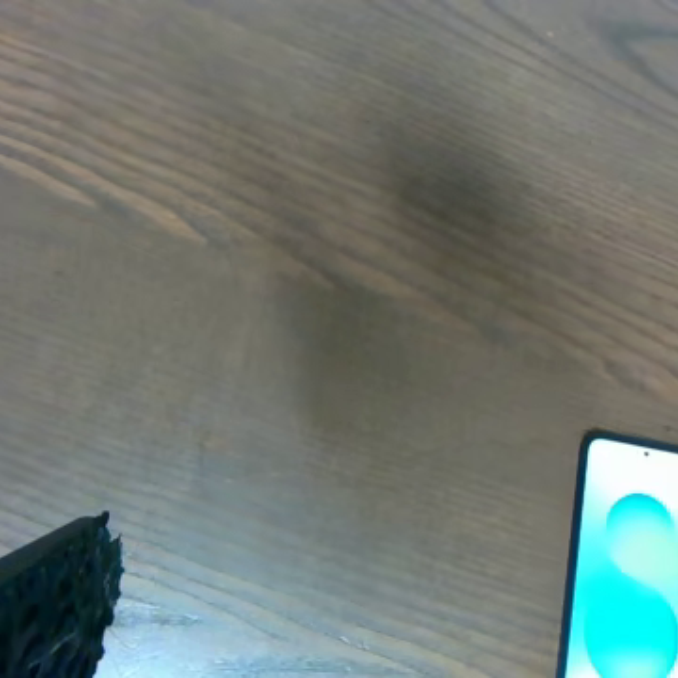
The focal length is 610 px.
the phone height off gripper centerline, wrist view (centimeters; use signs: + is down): 20.7
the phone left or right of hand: right
